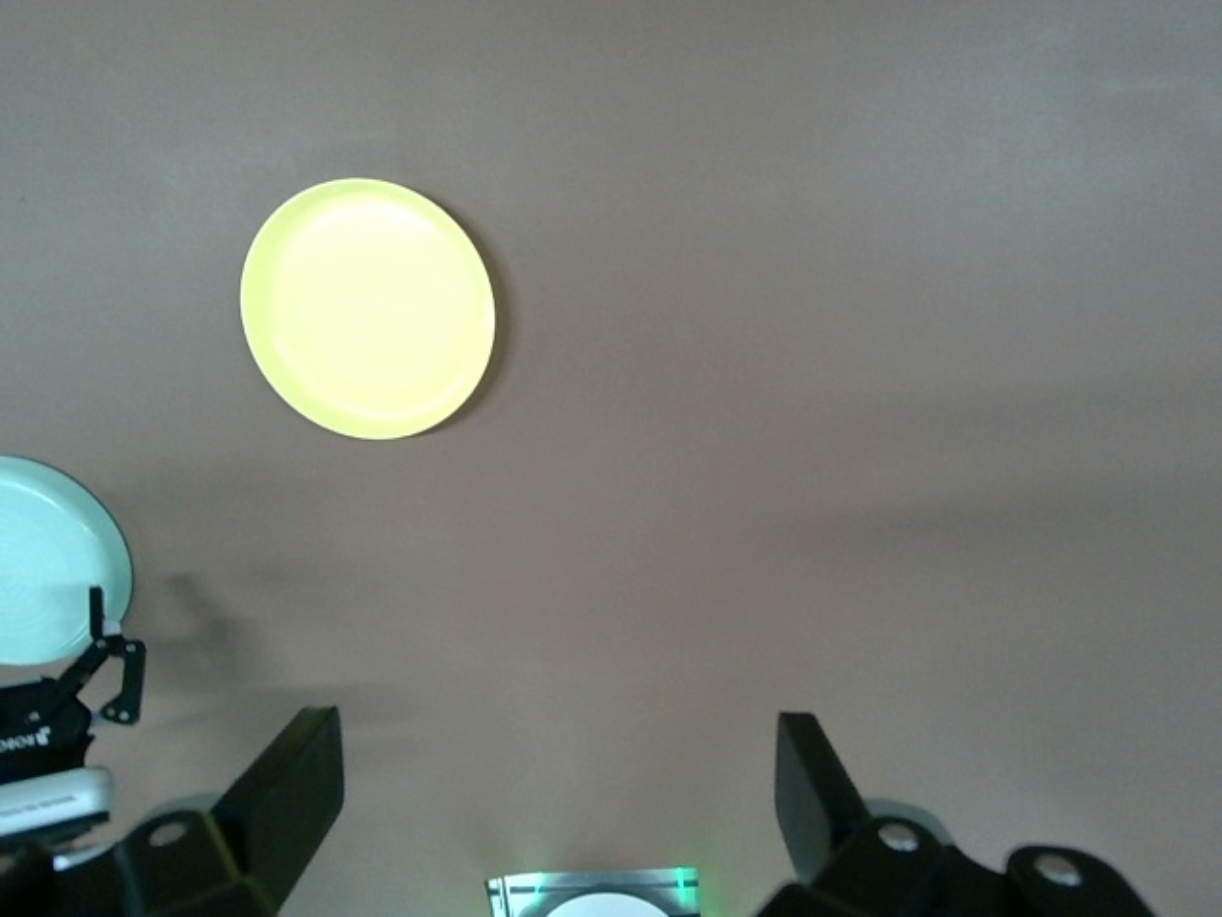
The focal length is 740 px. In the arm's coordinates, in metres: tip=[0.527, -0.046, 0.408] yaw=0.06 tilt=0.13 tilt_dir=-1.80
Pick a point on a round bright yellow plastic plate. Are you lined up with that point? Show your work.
Round bright yellow plastic plate: pixel (367, 287)
Where the gripper would land: (615, 411)
Error right in the picture ~ -0.180 m
Error up in the picture ~ 0.095 m
Picture right, in the arm's axes = (cos(yaw), sin(yaw)) = (cos(0.06), sin(0.06)) = (0.998, 0.060)
Picture up, in the arm's axes = (-sin(yaw), cos(yaw)) = (-0.060, 0.998)
Move = error right * picture right + error up * picture up = -0.180 * (0.998, 0.060) + 0.095 * (-0.060, 0.998) = (-0.185, 0.084) m
Target = tip + move = (0.527, -0.046) + (-0.185, 0.084) = (0.342, 0.038) m
Distance to move = sqrt((-0.185)**2 + 0.084**2) = 0.203 m
Lined up (within 0.02 m)? 0.203 >= 0.02, so no
